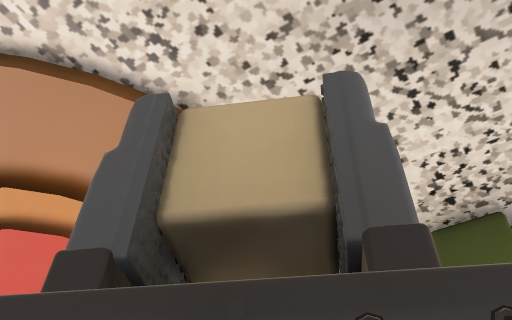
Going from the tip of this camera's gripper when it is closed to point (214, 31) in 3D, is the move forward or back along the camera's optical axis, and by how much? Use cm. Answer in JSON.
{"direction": "forward", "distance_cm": 3.5}

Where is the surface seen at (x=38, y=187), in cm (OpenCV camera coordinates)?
(-10.8, 1.4, 22.1)

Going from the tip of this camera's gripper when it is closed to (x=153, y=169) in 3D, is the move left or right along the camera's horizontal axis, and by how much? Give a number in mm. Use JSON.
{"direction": "left", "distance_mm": 24}

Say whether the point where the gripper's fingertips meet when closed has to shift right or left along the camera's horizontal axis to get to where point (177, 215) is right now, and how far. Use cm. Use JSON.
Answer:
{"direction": "left", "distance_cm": 1.7}

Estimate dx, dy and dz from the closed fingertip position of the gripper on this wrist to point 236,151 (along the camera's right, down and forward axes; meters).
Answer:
(-0.005, 0.006, -0.024)

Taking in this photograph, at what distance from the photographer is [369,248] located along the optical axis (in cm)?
7.5

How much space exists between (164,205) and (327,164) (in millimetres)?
38

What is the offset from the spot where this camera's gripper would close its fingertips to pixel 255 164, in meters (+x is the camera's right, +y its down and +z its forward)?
(0.000, 0.009, -0.028)

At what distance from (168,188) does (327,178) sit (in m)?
0.04

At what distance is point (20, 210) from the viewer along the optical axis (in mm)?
221

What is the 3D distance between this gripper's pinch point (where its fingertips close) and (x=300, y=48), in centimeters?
5.6

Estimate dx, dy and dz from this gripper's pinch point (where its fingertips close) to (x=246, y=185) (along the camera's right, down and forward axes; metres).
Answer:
(-0.002, 0.013, -0.032)

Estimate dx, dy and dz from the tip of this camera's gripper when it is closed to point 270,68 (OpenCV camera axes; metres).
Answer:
(0.006, -0.029, 0.047)

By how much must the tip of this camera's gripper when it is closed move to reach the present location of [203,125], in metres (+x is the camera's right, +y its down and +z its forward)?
(-0.014, -0.001, -0.015)

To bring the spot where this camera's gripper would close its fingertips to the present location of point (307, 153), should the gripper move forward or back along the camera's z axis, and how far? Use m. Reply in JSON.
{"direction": "back", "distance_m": 0.028}

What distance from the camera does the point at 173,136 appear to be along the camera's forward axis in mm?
120

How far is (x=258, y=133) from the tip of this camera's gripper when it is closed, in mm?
21

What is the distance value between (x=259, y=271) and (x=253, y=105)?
0.142 ft

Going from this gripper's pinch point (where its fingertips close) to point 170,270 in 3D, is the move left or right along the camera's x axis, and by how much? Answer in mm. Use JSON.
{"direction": "left", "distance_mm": 20}

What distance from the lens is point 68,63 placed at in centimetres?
17.8
